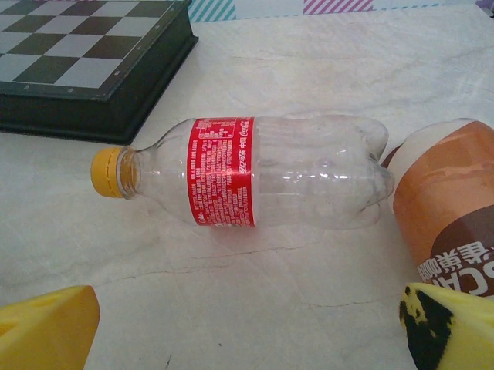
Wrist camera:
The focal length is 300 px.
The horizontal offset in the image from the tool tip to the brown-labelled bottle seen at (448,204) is 8.2 cm to the right.
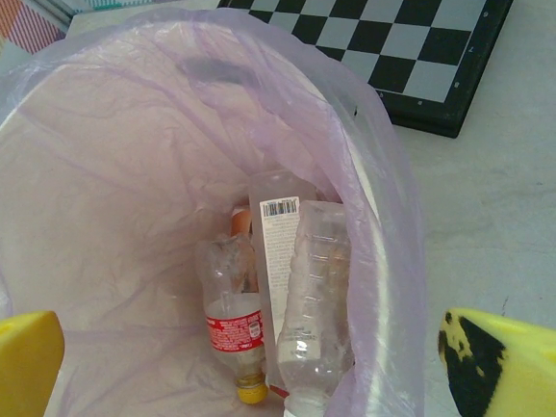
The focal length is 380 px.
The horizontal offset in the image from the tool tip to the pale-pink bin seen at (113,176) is 10.8 cm to the left.
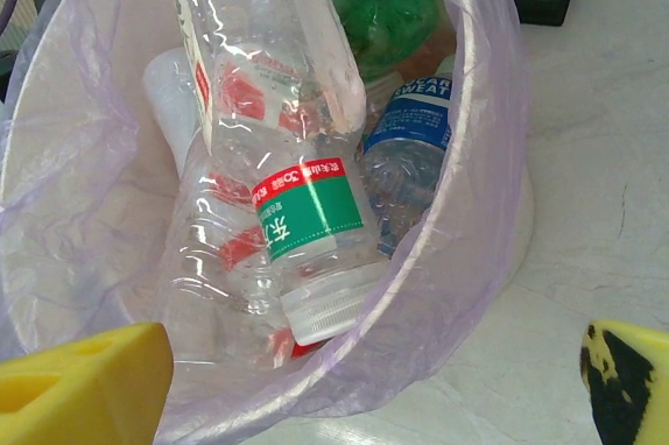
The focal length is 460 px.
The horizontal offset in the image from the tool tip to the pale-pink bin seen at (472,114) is 2.8 cm to the right.
